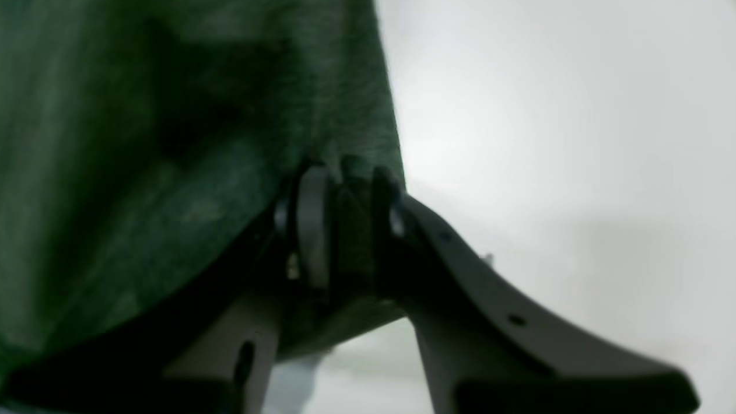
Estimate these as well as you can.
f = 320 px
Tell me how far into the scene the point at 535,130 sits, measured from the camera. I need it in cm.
about 12.7 cm
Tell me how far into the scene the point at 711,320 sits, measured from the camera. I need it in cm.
about 15.4 cm
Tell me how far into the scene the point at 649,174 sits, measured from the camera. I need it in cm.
about 13.3 cm
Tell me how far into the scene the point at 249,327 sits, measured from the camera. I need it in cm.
about 6.9 cm
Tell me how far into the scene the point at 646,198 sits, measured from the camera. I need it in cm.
about 13.6 cm
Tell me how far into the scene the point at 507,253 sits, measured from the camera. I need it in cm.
about 14.2 cm
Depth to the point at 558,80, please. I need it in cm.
about 12.2 cm
